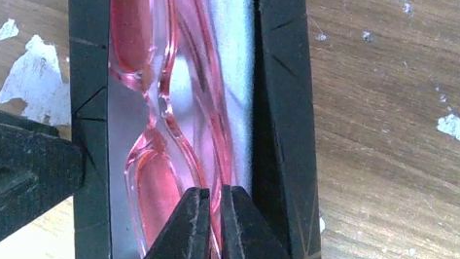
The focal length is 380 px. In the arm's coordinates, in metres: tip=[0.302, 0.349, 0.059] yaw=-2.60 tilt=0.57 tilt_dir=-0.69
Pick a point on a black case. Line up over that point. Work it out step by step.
Black case: pixel (284, 187)
Going straight down, the gripper lands at: (225, 195)
Error right in the image ≈ 0.017 m
Error up in the image ≈ 0.006 m
Image right, in the arm's axes = (cos(yaw), sin(yaw)) = (cos(-2.60), sin(-2.60)) = (-0.857, -0.516)
Image up, in the arm's axes = (-sin(yaw), cos(yaw)) = (0.516, -0.857)
Move = error right × image right + error up × image up = 0.017 × (-0.857, -0.516) + 0.006 × (0.516, -0.857) = (-0.011, -0.014) m
New position = tip + move = (0.302, 0.349) + (-0.011, -0.014) = (0.291, 0.335) m
Length of the move = √((-0.011)² + (-0.014)²) = 0.018 m
Lined up before the move (within 0.02 m)? 0.018 < 0.02, so yes
